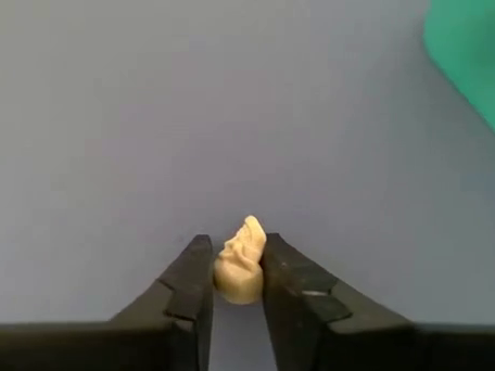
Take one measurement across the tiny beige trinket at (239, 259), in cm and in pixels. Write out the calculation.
Actual size ≈ 2.2 cm
Edge pixels: (236, 304), (242, 224)
Size in the image = √((242 - 236)² + (304 - 224)²) = 80 px
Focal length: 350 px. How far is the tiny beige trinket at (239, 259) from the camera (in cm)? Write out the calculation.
Distance = focal length × actual size / size in the image = 350 × 2.2 / 80 = 9.6 cm
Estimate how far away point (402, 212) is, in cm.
10.3
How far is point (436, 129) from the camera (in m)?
0.107
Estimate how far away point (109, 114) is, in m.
0.112
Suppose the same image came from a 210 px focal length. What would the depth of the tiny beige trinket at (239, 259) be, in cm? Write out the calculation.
Distance = focal length × actual size / size in the image = 210 × 2.2 / 80 = 5.8 cm
